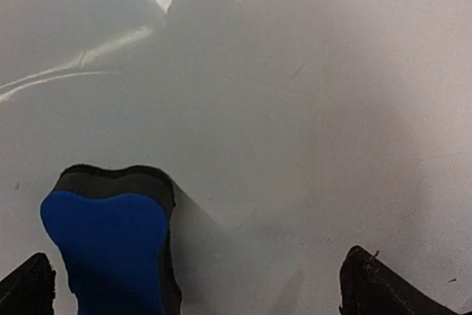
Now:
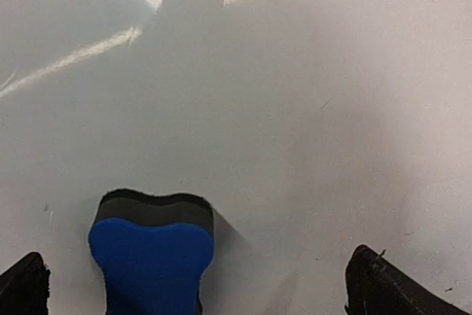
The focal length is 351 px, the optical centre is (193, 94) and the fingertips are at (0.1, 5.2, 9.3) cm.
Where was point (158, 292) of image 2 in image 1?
[116, 269]
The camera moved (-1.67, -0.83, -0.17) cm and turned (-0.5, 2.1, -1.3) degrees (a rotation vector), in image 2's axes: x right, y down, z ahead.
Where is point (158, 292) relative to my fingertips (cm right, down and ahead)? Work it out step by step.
Same point in image 1: (116, 269)
Lens distortion: too large to triangulate
Depth by eye ≈ 10.1 cm
Right of the camera ≈ -1.1 cm
Down from the camera ≈ 6.4 cm
From the fingertips = (right, down, depth) - fingertips = (-1.1, 6.4, 10.1) - (0.1, 5.2, 9.3) = (-1.2, 1.2, 0.8) cm
Between the fingers? maybe
